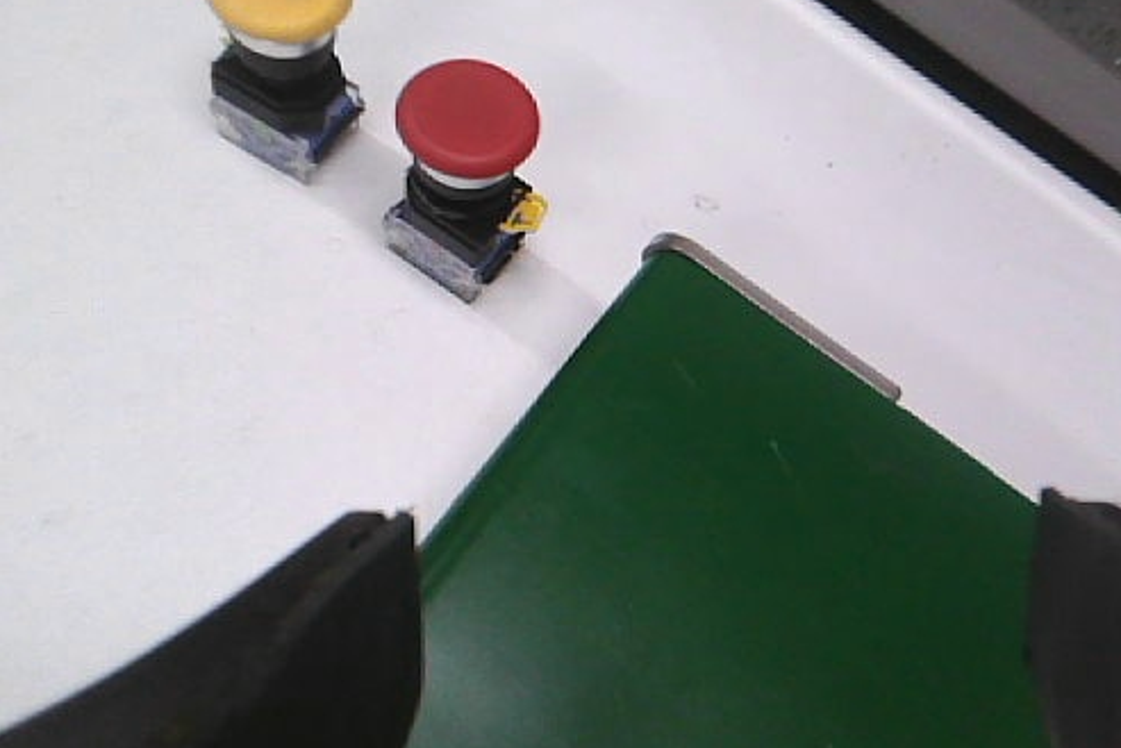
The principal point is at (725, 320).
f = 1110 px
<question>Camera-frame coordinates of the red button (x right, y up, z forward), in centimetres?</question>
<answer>(-6.9, 5.4, 29.9)</answer>
